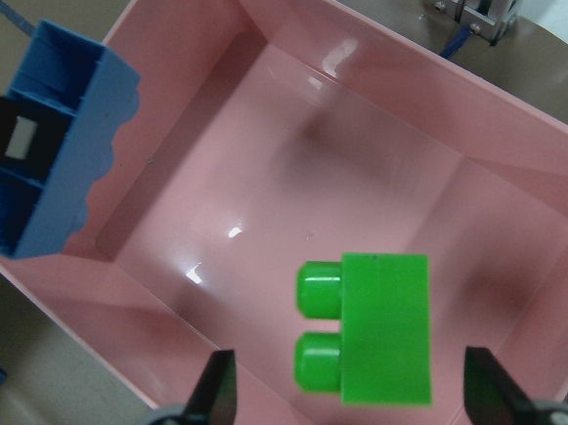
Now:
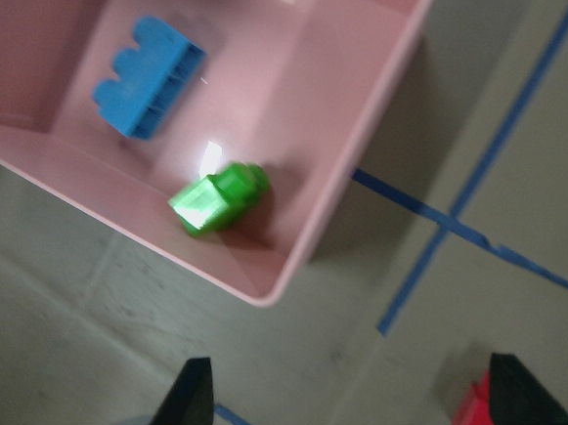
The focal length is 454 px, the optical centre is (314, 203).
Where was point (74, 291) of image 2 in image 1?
out of view
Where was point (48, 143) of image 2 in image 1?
[118, 281]
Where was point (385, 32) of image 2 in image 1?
[536, 231]
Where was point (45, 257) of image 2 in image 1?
[80, 409]
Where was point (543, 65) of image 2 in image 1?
out of view
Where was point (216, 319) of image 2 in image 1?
out of view
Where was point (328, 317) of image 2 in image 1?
out of view
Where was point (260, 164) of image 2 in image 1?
hidden
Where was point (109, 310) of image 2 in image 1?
out of view
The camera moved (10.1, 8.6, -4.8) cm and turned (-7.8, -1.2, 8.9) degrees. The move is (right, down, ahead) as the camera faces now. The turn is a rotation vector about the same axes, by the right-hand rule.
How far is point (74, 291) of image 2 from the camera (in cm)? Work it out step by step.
Same point in image 1: out of view, so can't triangulate
Depth ≈ 41.8 cm
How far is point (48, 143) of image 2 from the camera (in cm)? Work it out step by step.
Same point in image 1: (118, 281)
Lens distortion: small
Corrected for the turn = (118, 281) rotated by (7.8, 1.2, -8.9) degrees = (142, 246)
Disparity in y = 246 - 143 = 103 px
Pixels from centre = 246 - 203 = 43 px
Depth = (focal length · move down - pixels from centre · move ahead) / disparity = (454 · 8.6 - 43 · (-4.8)) / 103 = (3904.4 - (-206.4)) / 103 = 4110.8 / 103 = 39.9 cm
